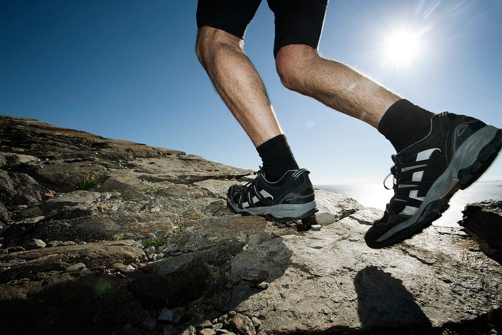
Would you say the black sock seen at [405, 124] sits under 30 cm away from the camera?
no
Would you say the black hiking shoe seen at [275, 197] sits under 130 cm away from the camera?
yes
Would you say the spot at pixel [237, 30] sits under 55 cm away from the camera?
no
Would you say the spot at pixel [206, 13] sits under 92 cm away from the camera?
yes
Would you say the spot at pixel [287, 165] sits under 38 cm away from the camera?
no
